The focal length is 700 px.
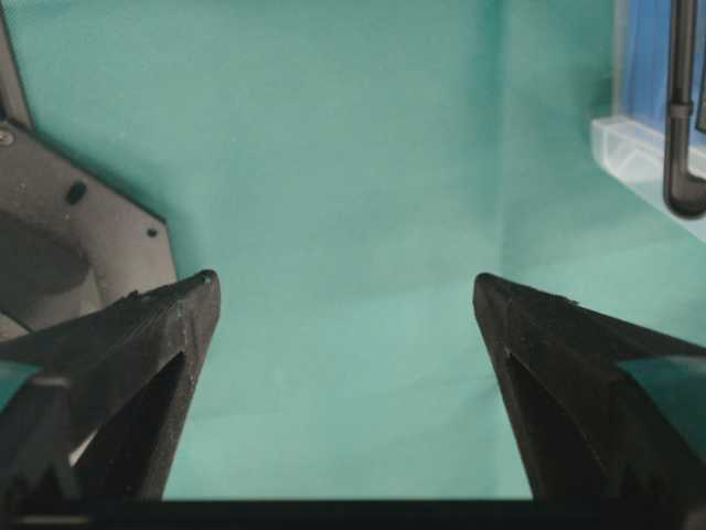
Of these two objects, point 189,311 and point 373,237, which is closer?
point 189,311

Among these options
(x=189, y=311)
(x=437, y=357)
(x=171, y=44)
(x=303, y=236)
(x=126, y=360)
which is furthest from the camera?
(x=437, y=357)

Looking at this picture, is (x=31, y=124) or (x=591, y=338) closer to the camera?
(x=591, y=338)

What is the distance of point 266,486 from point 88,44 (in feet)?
0.964

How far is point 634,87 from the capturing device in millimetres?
366

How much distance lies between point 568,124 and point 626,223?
0.250 feet

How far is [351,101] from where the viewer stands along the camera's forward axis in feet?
1.203

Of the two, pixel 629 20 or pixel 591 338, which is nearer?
pixel 591 338

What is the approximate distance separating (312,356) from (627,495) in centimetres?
34.3

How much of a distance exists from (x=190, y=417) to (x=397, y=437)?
135 millimetres

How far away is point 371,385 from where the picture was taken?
0.443 metres

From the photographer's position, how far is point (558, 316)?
0.410 feet

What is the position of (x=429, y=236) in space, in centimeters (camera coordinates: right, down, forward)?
(5.1, -1.3, 40.5)

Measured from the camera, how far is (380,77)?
364mm

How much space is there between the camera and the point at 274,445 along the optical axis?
453 millimetres

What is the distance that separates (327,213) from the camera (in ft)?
1.281

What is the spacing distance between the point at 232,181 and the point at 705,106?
0.747ft

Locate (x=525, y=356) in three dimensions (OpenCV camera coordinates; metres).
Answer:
(0.034, 0.018, 0.131)

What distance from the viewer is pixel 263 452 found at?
0.454 m

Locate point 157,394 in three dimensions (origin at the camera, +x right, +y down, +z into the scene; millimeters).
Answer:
(-36, 27, 138)

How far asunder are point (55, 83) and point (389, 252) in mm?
197

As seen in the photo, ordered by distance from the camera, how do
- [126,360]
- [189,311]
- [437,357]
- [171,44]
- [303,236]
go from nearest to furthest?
[126,360]
[189,311]
[171,44]
[303,236]
[437,357]

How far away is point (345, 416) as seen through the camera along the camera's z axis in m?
0.451
